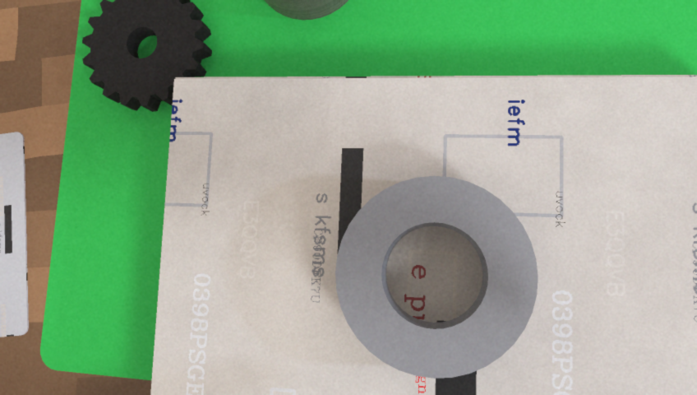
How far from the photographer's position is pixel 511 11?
0.733 ft

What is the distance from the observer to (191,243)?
206 mm

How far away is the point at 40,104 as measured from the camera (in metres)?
0.25

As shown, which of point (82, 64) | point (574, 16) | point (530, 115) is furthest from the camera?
point (82, 64)

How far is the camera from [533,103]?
0.19 m

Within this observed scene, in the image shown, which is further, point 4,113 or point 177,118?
point 4,113

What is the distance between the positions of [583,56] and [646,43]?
2.3 cm

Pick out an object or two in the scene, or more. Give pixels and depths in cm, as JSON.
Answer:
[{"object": "book", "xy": [360, 137], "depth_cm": 20.2}, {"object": "gear", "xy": [154, 69], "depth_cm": 23.2}]

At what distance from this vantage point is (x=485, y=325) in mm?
170

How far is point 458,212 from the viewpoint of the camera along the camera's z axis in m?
0.17

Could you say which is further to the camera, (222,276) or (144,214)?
(144,214)

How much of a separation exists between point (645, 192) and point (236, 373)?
5.87 inches

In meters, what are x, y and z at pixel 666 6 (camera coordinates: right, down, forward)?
(0.119, -0.071, 0.215)

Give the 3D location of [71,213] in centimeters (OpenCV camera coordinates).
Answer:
(-11.6, 0.7, 24.1)

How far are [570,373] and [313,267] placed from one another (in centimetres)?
9.0

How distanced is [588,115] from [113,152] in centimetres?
18.5

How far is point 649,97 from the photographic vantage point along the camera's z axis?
189 millimetres

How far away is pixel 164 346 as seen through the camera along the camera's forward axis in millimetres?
203
